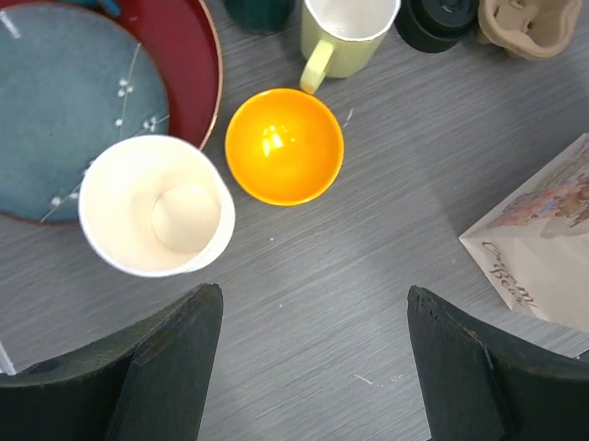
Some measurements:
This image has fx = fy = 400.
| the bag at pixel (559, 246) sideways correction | 7.5 in right |
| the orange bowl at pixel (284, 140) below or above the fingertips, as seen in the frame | above |
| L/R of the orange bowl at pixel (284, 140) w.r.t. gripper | left |
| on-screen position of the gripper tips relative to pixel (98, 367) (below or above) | above |
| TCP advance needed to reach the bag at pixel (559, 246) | 4.4 in |
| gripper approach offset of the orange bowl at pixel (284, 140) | 10.3 in |
